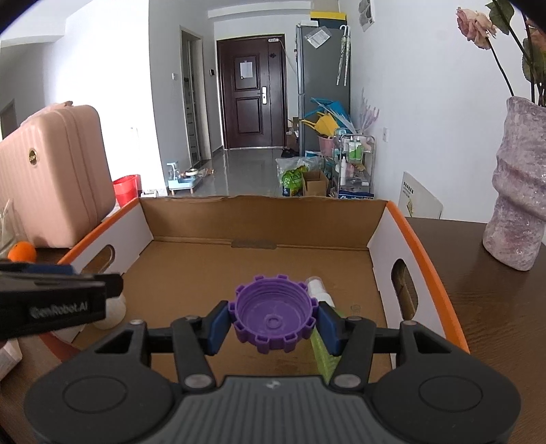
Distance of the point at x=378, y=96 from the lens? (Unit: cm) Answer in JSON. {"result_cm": 143.3}
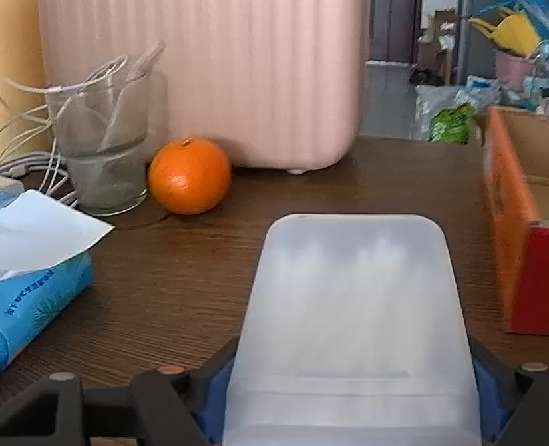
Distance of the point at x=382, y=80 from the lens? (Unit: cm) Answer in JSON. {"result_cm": 391.2}
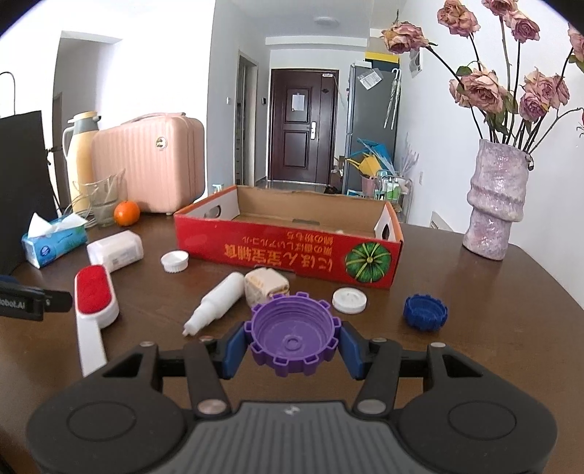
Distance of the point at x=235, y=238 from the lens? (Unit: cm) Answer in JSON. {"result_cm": 36.6}
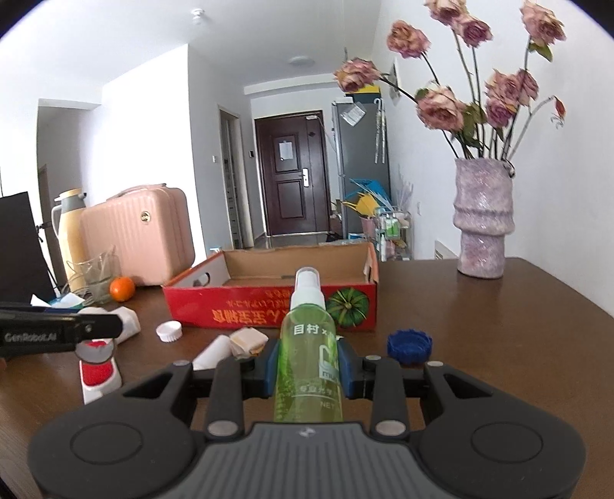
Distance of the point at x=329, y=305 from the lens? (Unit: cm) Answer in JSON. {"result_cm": 37.1}
